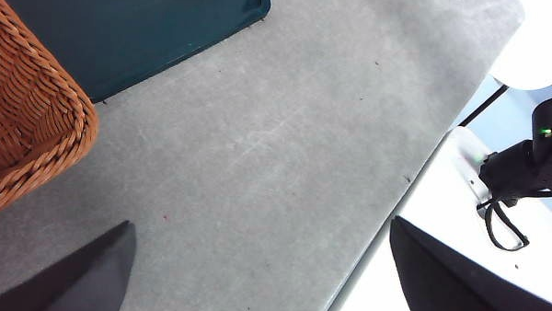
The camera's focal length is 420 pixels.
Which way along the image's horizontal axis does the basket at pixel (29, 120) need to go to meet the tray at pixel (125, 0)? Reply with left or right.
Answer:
Right
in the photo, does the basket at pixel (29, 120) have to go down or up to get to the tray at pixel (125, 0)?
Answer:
Up
